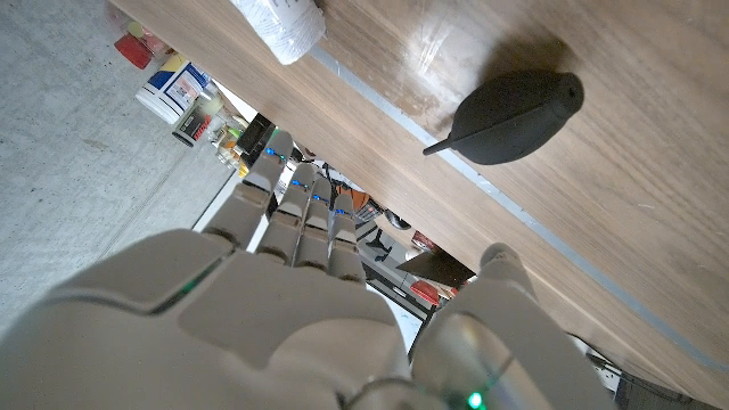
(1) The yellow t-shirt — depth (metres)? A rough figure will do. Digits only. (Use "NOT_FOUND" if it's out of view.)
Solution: NOT_FOUND
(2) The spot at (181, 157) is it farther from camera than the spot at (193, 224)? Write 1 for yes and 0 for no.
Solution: 0
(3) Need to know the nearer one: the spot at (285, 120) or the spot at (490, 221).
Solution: spot at (490, 221)
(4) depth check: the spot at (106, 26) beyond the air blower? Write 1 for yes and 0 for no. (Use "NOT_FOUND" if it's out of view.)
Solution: 1
